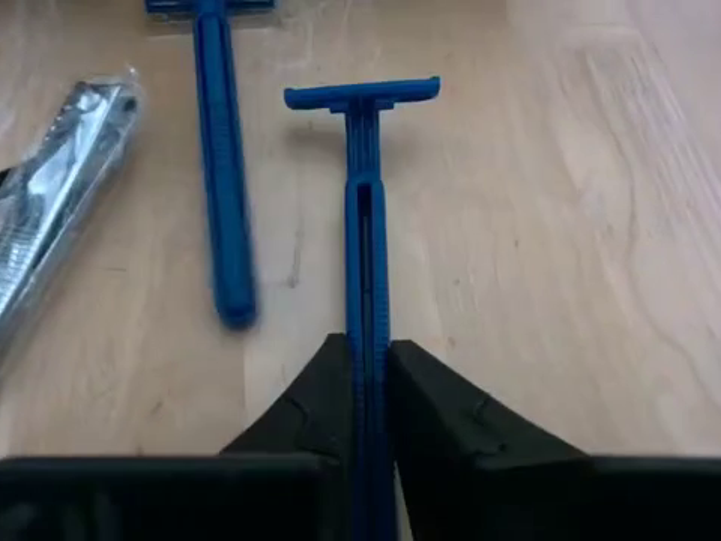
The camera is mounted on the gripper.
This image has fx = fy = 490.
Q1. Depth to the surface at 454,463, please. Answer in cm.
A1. About 6.2 centimeters

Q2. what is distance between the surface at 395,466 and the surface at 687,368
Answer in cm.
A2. About 6.4 centimeters

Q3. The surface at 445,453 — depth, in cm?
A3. About 6.5 centimeters

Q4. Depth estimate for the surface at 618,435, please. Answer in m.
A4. About 0.096 meters

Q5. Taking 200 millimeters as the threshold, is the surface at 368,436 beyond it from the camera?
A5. Nope

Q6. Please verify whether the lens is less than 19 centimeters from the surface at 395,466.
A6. Yep

